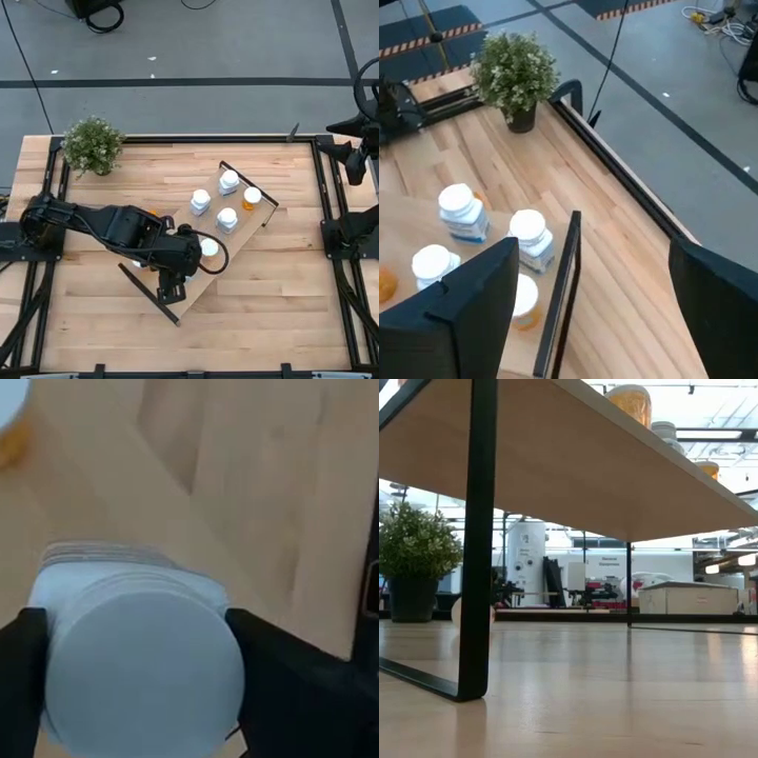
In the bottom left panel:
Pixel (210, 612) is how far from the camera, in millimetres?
About 93 mm.
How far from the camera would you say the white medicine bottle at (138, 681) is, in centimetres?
About 9.1 cm.
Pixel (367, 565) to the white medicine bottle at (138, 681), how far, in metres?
About 0.359 m.
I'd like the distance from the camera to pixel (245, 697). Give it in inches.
About 3.9 in.
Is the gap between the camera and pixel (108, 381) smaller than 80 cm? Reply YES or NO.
YES.
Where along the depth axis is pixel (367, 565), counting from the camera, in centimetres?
About 41.6 cm.
